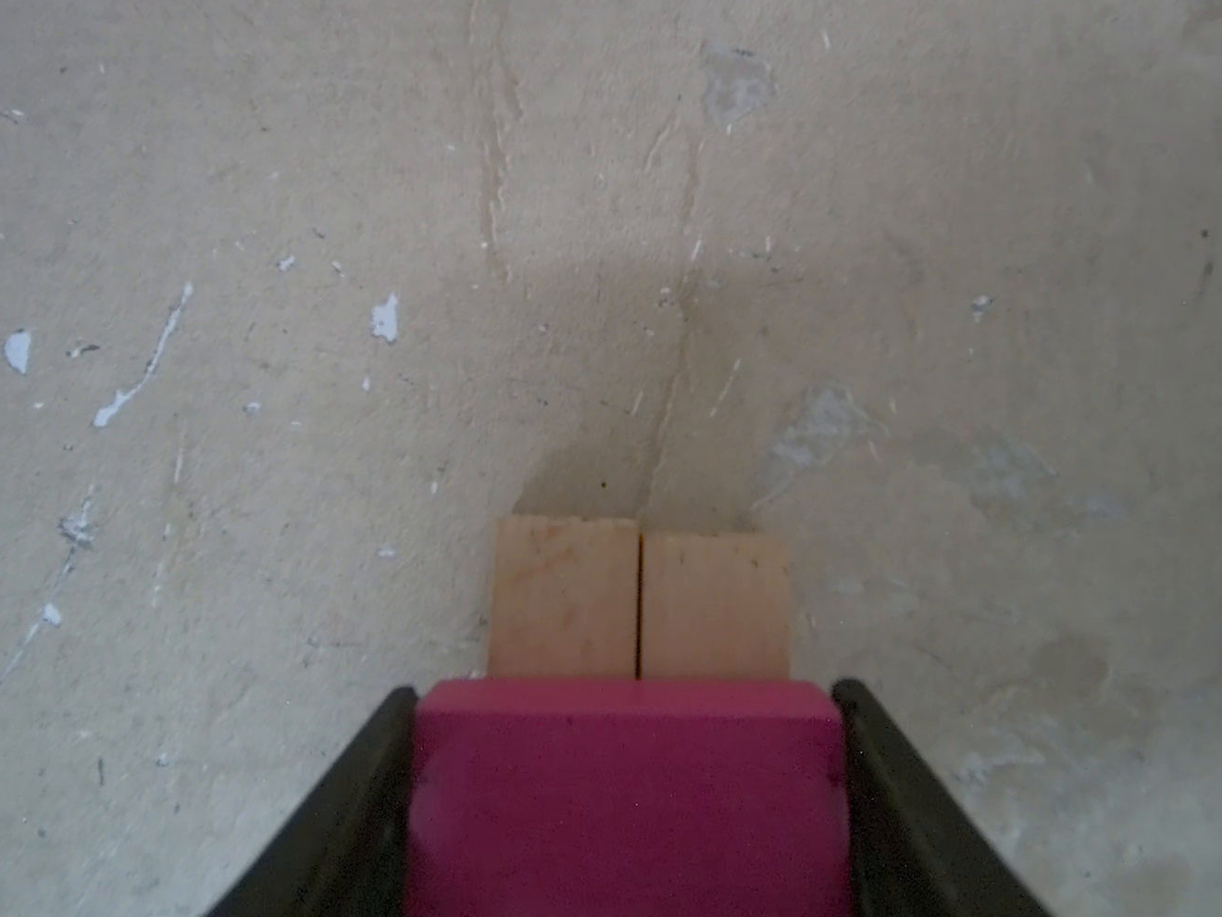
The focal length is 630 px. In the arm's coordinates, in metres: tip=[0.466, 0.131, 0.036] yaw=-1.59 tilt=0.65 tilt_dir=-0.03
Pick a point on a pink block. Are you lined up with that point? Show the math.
Pink block: pixel (608, 802)
Spot straight below the gripper: (608, 726)
Offset right in the image ≈ 0.000 m
Offset up in the image ≈ -0.001 m
Image right, in the arm's axes = (cos(yaw), sin(yaw)) = (cos(-1.59), sin(-1.59)) = (-0.019, -1.000)
Image up, in the arm's axes = (-sin(yaw), cos(yaw)) = (1.000, -0.019)
Move = offset right × image right + offset up × image up = 0.000 × (-0.019, -1.000) + (-0.001) × (1.000, -0.019) = (-0.001, 0.000) m
Target = tip + move = (0.466, 0.131) + (-0.001, 0.000) = (0.465, 0.131) m
Distance to move = √((-0.001)² + 0.000²) = 0.001 m
Lined up (within 0.02 m)? 0.001 < 0.02, so yes
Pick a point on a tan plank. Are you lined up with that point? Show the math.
Tan plank: pixel (565, 563)
Spot straight below the gripper: (608, 726)
Offset right in the image ≈ -0.007 m
Offset up in the image ≈ 0.021 m
Image right, in the arm's axes = (cos(yaw), sin(yaw)) = (cos(-1.59), sin(-1.59)) = (-0.019, -1.000)
Image up, in the arm's axes = (-sin(yaw), cos(yaw)) = (1.000, -0.019)
Move = offset right × image right + offset up × image up = -0.007 × (-0.019, -1.000) + 0.021 × (1.000, -0.019) = (0.021, 0.007) m
Target = tip + move = (0.466, 0.131) + (0.021, 0.007) = (0.487, 0.138) m
Distance to move = √(0.021² + 0.007²) = 0.022 m
Lined up (within 0.02 m)? 0.022 ≥ 0.02, so no
